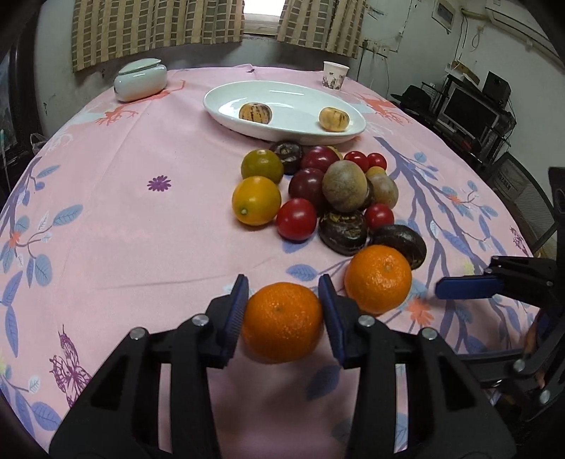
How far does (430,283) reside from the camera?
0.516ft

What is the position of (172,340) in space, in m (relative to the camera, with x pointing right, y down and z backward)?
(-0.044, 0.046, -0.069)

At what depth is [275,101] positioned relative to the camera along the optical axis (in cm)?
35.9

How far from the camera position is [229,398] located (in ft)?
0.29

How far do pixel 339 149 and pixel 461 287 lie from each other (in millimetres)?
231

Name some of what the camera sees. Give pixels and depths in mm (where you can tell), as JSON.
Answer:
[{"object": "white plate", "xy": [283, 127]}, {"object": "pink cloth", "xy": [141, 219], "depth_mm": 157}]

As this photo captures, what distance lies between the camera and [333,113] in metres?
0.28

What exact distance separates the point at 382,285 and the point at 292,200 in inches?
3.44

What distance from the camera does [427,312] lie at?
13.7 cm

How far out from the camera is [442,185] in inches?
11.22

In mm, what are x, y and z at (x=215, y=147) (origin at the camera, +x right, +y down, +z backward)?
(-80, -92, -240)

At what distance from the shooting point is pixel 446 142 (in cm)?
95.1

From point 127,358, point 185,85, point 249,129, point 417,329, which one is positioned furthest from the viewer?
point 185,85

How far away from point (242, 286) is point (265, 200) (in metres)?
0.07

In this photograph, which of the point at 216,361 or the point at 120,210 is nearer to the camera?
the point at 216,361

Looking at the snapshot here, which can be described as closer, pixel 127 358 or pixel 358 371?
pixel 127 358

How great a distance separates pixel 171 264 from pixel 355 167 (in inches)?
6.17

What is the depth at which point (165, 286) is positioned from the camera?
12.5cm
